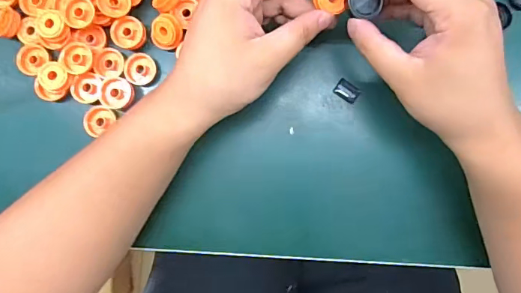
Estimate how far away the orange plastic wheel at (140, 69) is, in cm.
37.1
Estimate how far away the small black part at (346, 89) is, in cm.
37.1
